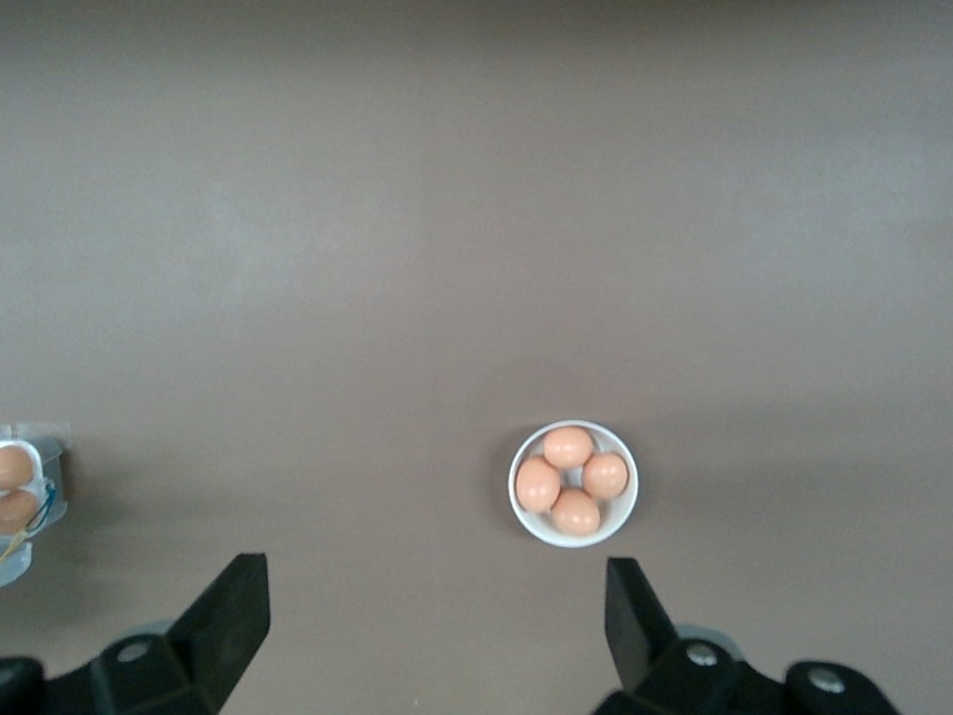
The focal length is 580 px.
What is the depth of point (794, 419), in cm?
56.2
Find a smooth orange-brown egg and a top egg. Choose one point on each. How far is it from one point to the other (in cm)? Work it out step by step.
Smooth orange-brown egg: at (538, 477), depth ≈ 53.0 cm
Top egg: at (568, 446), depth ≈ 52.2 cm
Offset in the image plane ≈ 4.0 cm
Depth offset = 53.0 − 52.2 = 0.8 cm
Straight-line distance = √(offset in the image plane² + depth offset²) = √(4.0² + 0.8²) = 4.1 cm
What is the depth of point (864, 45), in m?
0.524
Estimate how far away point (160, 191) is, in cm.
56.1
